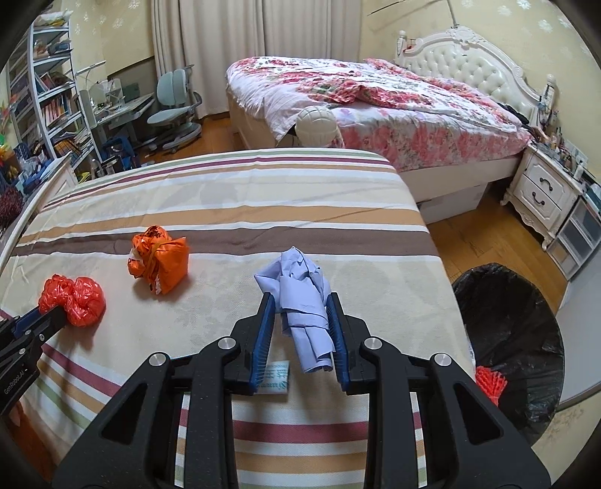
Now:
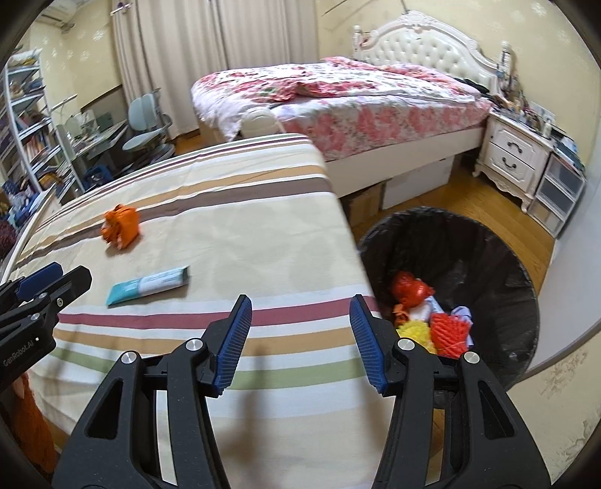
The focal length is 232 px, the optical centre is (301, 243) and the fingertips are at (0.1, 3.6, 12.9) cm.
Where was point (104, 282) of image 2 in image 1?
[138, 340]
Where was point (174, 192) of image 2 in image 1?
[233, 211]
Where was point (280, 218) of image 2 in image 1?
[397, 292]
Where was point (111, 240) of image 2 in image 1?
[144, 277]
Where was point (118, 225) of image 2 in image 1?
[155, 260]
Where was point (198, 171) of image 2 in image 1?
[262, 184]
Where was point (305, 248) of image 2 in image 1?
[428, 339]
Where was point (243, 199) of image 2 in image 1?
[344, 251]
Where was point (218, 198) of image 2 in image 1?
[305, 241]
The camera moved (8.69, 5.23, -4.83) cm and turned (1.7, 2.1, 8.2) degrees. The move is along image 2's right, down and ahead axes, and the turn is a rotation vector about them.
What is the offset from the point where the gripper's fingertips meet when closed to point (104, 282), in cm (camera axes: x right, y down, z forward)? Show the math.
Same point in image 1: (138, 340)
Lens distortion: too large to triangulate
Estimated depth ≈ 16.6 cm
Right of the camera ≈ -19.6 cm
Down from the camera ≈ 3.9 cm
From the fingertips = (right, down, depth) - fingertips = (-19.6, 3.9, 16.6) - (0.1, 3.6, 12.9) = (-19.7, 0.3, 3.7) cm
If I closed now, would that point be between the fingertips? no
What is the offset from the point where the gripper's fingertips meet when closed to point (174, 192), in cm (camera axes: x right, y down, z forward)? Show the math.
Same point in image 1: (233, 211)
Lens distortion: too large to triangulate
Estimated depth ≈ 26.2 cm
Right of the camera ≈ -16.4 cm
Down from the camera ≈ -6.6 cm
From the fingertips = (right, down, depth) - fingertips = (-16.4, -6.6, 26.2) - (0.1, 3.6, 12.9) = (-16.5, -10.2, 13.3) cm
If I closed now, would that point be between the fingertips? no
